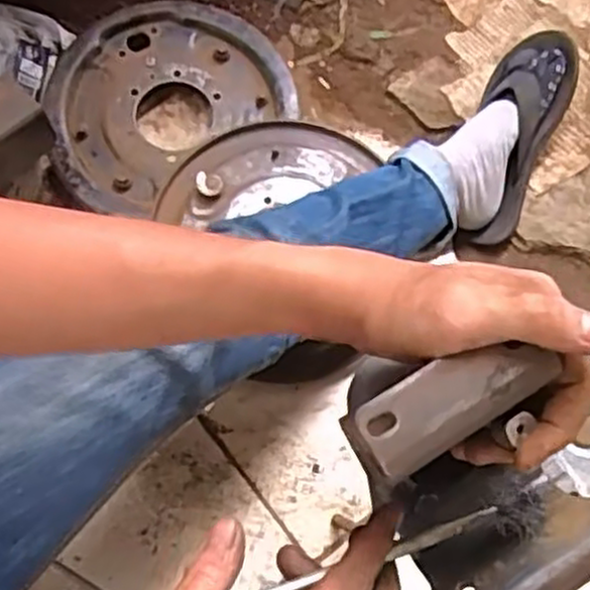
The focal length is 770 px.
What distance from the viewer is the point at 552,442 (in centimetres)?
29.9

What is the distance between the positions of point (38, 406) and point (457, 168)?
1.717 feet

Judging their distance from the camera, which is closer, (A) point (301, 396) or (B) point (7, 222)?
(B) point (7, 222)

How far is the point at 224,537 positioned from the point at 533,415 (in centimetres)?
13.9

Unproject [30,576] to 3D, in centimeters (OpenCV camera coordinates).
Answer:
(-16.3, 17.4, 48.4)

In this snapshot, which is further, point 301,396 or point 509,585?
point 301,396

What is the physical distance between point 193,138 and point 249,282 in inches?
26.74

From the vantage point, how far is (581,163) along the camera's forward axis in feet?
3.061

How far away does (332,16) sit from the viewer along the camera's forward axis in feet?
3.341

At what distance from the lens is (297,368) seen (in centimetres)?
85.2

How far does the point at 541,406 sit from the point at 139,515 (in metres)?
0.586

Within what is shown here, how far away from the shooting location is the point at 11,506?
18.66 inches

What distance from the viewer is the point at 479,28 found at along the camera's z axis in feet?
3.311

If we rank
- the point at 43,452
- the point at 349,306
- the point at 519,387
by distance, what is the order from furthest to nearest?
the point at 43,452, the point at 349,306, the point at 519,387

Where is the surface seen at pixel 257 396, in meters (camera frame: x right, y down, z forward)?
(-0.040, 0.111, 0.843)

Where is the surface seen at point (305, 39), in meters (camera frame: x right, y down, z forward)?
(0.014, -0.335, 1.019)

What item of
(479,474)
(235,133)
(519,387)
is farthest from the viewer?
(235,133)

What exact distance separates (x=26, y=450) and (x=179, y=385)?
0.116 m

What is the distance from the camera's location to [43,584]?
2.552ft

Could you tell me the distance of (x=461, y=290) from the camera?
28.9 centimetres

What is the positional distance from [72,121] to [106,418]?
49.6 cm

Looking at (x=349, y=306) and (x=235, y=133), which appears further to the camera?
(x=235, y=133)

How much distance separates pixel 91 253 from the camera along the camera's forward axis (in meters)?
0.325
